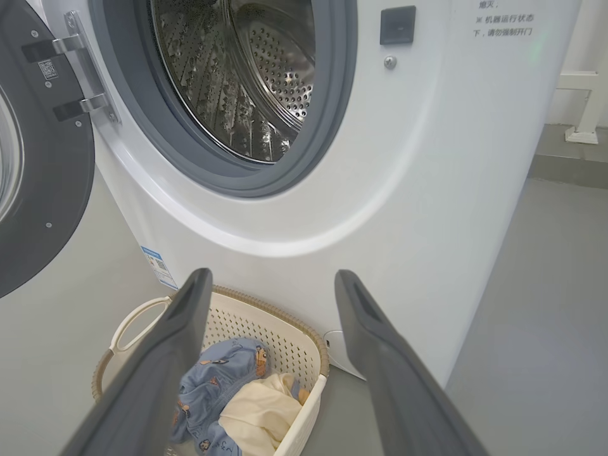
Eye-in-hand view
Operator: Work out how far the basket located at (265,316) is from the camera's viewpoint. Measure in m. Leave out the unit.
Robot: 0.469
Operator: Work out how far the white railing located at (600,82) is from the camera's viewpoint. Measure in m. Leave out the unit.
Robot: 0.886
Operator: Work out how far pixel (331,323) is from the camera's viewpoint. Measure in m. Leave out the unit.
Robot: 0.432
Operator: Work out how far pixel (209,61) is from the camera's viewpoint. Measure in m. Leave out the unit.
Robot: 0.650
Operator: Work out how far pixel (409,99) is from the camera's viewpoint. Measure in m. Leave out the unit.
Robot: 0.253
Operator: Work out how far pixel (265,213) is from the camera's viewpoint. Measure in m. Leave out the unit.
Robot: 0.405
